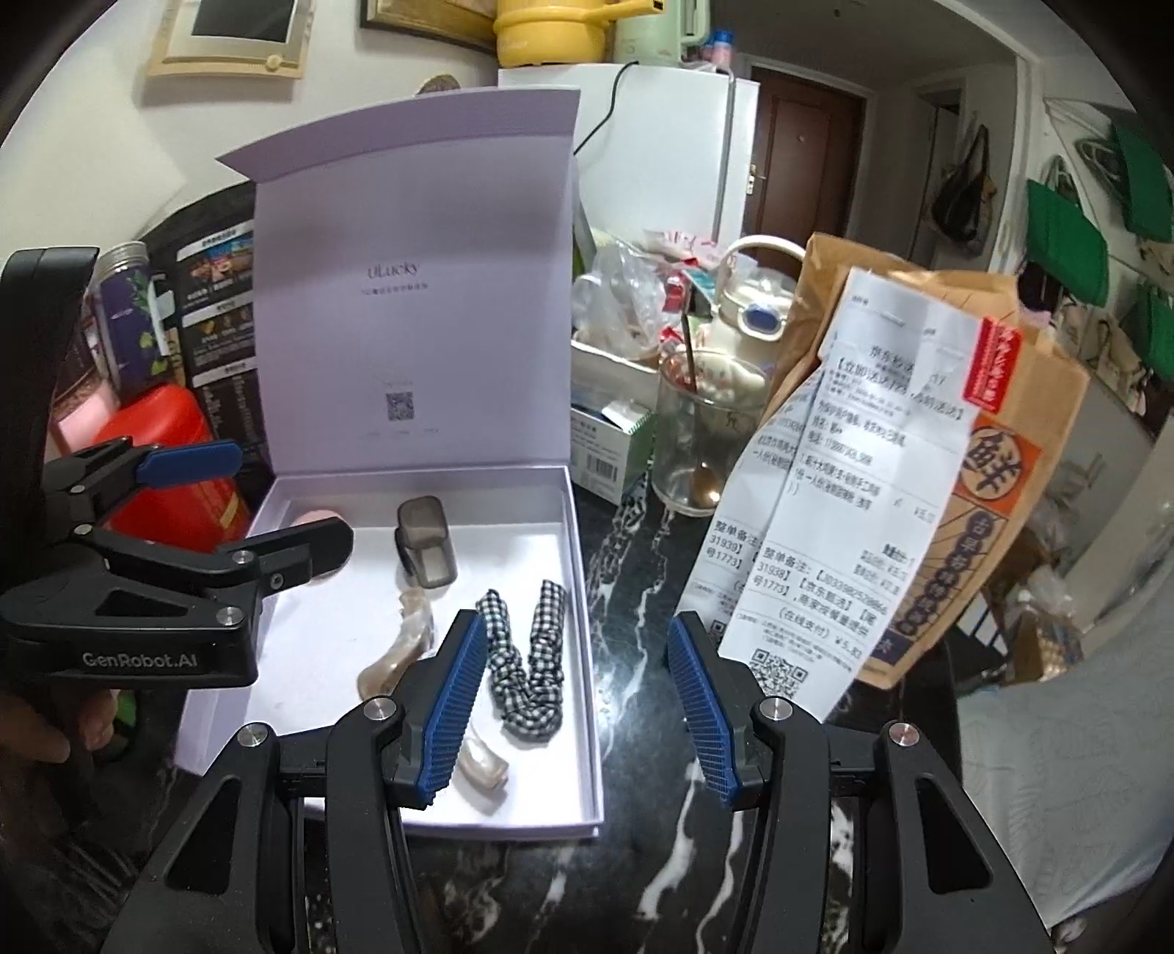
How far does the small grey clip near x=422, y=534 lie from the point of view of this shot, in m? Maybe 0.267 meters.
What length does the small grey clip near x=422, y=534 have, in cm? It's about 6.0 centimeters long.
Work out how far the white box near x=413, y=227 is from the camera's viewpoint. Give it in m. Around 0.228 meters.
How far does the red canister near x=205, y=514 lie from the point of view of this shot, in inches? Close to 8.7 inches.
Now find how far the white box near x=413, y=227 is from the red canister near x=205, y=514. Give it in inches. Around 9.0 inches.
